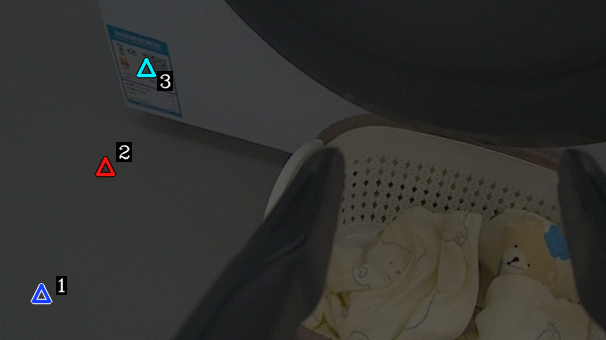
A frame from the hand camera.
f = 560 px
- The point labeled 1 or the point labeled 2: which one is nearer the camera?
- The point labeled 1
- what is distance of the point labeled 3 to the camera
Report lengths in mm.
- Roughly 620mm
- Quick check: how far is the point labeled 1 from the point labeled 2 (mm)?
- Roughly 144mm
